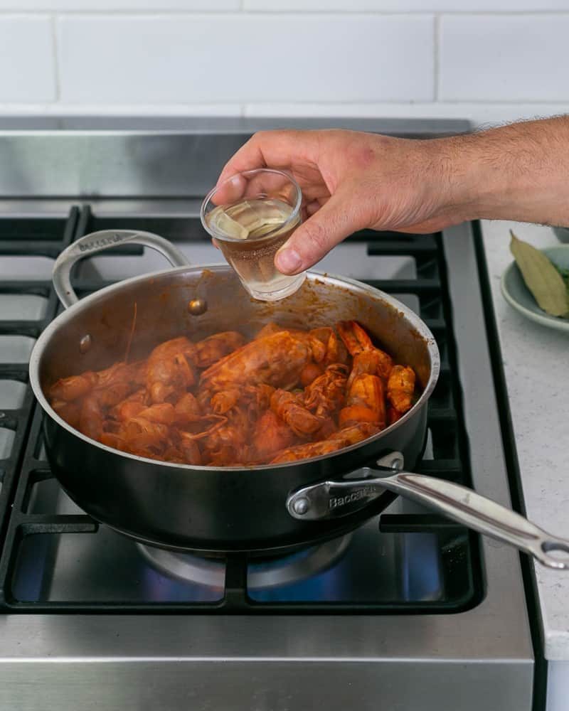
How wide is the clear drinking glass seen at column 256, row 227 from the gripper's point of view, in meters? That'd be about 0.065 meters.
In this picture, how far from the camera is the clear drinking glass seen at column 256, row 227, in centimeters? Its depth is about 104.7 centimeters.
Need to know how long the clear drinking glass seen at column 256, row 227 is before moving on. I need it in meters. About 0.092 meters, I think.
